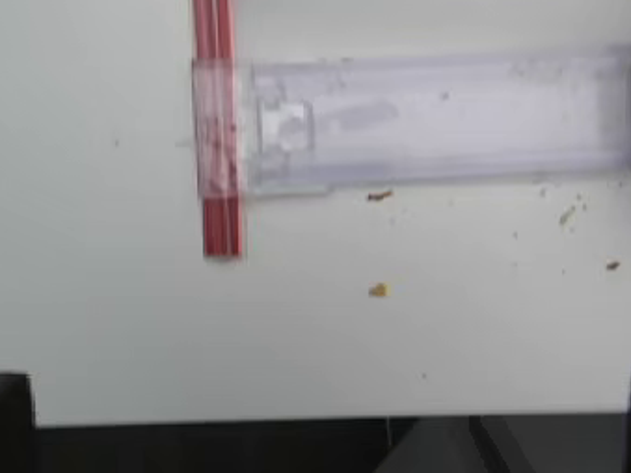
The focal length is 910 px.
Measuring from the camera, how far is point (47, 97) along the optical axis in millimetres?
258

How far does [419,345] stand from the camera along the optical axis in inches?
10.16

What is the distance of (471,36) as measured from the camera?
0.826 ft

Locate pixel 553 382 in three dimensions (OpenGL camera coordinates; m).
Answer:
(0.067, -0.041, -0.258)

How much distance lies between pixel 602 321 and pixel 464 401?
1.76 inches

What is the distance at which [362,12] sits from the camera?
0.253 m

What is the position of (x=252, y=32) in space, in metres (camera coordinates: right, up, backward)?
(-0.018, 0.057, -0.254)

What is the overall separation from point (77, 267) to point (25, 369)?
0.033 meters

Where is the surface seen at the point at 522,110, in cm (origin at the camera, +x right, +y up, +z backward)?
(5.7, 3.5, -25.2)

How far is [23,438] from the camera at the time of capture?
4.55 inches

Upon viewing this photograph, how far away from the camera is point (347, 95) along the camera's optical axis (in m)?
0.254

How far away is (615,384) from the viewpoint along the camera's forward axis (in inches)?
10.12

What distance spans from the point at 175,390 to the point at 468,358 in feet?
0.275

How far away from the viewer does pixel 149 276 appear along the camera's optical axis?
0.852ft

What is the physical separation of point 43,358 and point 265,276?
0.068m

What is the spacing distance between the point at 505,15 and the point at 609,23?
1.12 inches

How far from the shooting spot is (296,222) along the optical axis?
257 mm

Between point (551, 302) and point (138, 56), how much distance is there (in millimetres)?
135
